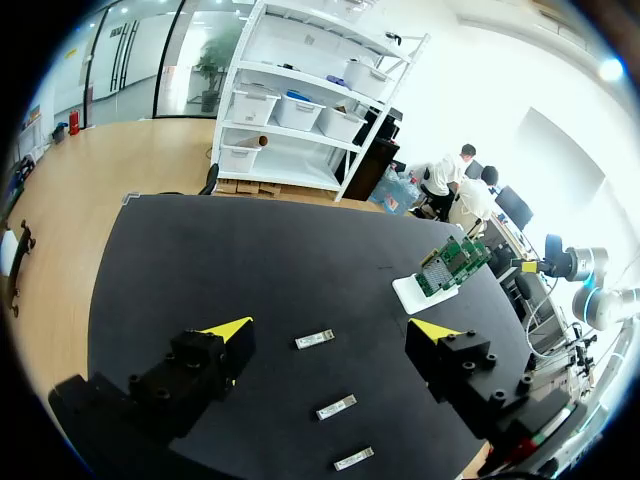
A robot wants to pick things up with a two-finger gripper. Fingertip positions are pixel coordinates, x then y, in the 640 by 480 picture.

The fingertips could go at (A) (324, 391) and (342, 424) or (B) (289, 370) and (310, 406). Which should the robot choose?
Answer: A

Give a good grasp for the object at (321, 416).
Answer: [[330, 395], [342, 416]]

